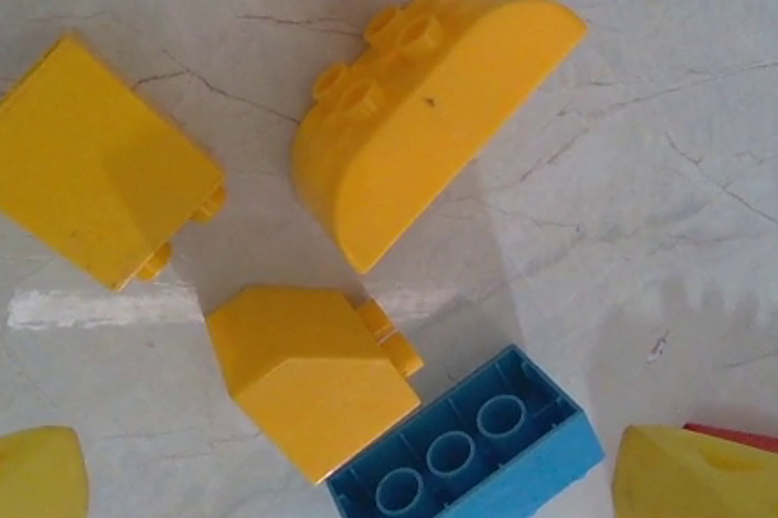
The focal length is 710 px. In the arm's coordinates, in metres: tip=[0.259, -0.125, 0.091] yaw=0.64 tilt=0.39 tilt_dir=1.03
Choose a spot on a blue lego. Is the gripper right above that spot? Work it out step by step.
Blue lego: at (469, 468)
Going straight down, the gripper lands at: (229, 257)
Error right in the image ≈ 0.051 m
Error up in the image ≈ -0.055 m
Image right, in the arm's axes = (cos(yaw), sin(yaw)) = (cos(0.64), sin(0.64)) = (0.802, 0.597)
Image up, in the arm's axes = (-sin(yaw), cos(yaw)) = (-0.597, 0.802)
Move = error right · image right + error up · image up = 0.051 · (0.802, 0.597) + (-0.055) · (-0.597, 0.802) = (0.074, -0.014) m
Target = tip + move = (0.259, -0.125) + (0.074, -0.014) = (0.333, -0.139) m
Distance to move = √(0.074² + (-0.014)²) = 0.075 m
Lined up (within 0.02 m)? 0.075 ≥ 0.02, so no
